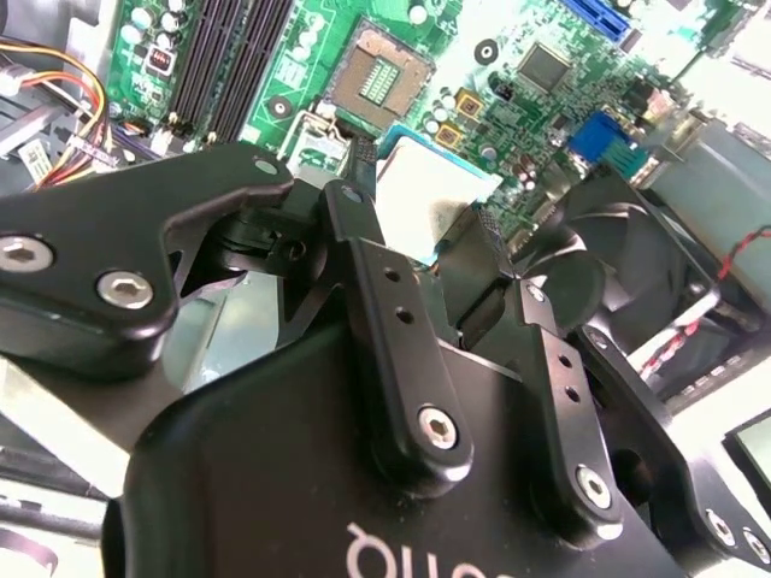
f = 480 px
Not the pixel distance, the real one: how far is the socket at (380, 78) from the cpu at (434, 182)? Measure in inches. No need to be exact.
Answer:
4
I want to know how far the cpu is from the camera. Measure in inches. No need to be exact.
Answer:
6
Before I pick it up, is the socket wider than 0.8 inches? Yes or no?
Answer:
yes
